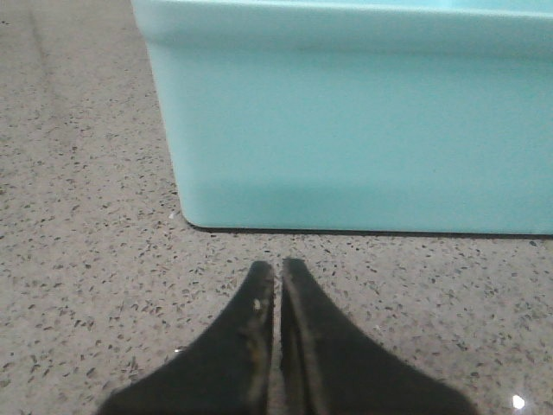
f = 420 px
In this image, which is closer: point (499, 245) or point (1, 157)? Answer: Point (499, 245)
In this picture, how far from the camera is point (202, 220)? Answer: Approximately 0.190 m
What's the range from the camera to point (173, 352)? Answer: Approximately 0.148 m
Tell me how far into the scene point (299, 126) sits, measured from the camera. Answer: Approximately 0.157 m
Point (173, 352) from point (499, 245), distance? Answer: Approximately 0.152 m
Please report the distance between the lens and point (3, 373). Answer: Approximately 0.139 m
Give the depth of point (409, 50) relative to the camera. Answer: Approximately 0.141 m
